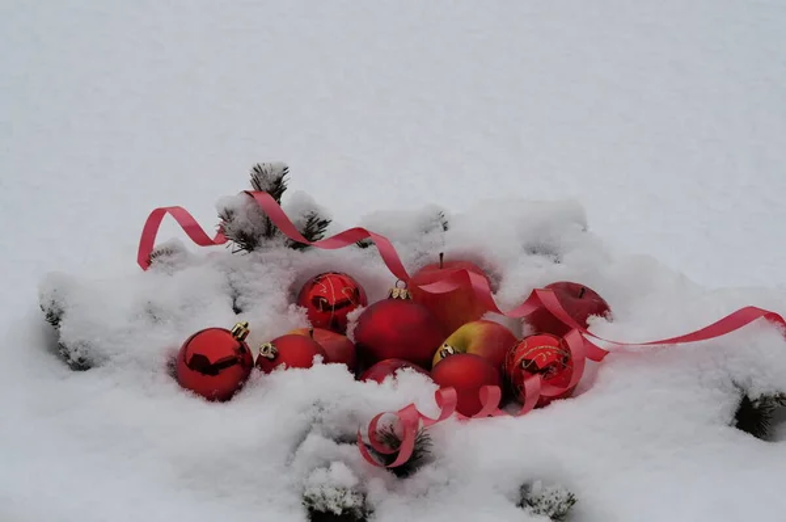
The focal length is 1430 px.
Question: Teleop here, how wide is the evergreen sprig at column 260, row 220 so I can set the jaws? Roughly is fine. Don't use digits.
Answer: ten centimetres

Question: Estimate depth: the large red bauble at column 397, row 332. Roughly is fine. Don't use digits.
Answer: one hundred seventeen centimetres

